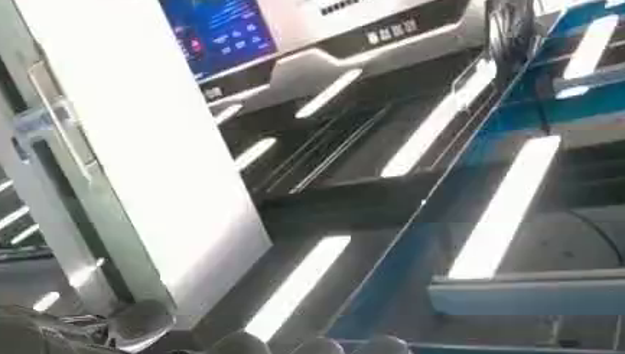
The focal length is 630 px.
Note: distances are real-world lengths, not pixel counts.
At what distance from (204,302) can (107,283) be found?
63.8cm

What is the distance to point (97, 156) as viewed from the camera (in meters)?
3.254

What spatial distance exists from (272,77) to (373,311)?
4.564m

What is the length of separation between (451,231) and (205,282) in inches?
56.31

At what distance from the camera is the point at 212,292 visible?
370.6cm

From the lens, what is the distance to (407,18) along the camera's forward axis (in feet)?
21.322

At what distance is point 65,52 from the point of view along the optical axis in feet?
10.435

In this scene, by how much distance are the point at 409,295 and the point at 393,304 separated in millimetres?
122

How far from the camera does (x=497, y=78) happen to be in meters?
4.612

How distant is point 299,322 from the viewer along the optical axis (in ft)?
9.692

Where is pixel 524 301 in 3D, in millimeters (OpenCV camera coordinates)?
(831, 493, 2564)

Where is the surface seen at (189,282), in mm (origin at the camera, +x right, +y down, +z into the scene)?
(-719, 613, 3578)

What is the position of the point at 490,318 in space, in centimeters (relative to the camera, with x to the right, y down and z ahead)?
(72.9, 59.0, 267.8)

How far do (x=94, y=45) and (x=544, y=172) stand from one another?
8.030 feet

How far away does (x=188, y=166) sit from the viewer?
12.217ft

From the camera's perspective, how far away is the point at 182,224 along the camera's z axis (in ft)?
11.843

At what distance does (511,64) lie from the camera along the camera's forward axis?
187.62 inches
